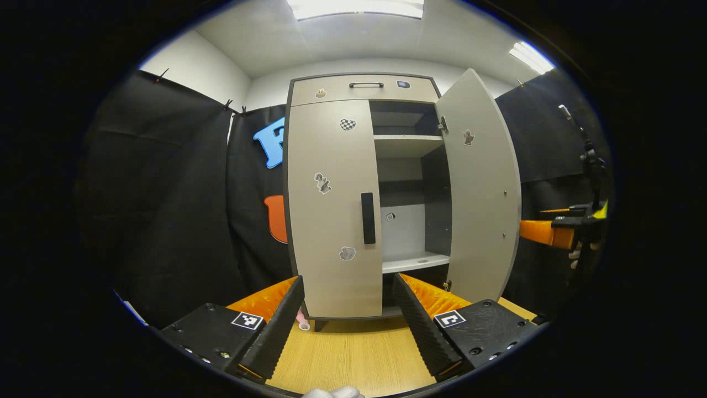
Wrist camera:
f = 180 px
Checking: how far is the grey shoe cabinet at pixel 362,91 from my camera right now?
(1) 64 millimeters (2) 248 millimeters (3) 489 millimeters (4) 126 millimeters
3
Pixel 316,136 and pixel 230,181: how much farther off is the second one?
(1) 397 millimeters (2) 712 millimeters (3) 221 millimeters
1
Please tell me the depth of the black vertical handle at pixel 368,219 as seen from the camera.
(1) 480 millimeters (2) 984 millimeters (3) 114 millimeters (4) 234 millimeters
1
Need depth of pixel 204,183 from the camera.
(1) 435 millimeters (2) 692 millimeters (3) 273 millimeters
2
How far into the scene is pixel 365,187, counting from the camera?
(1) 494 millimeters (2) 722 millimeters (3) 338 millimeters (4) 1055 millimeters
1
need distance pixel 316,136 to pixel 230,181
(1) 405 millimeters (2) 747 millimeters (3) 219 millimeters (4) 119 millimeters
2
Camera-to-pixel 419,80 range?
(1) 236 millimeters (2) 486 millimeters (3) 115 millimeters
2
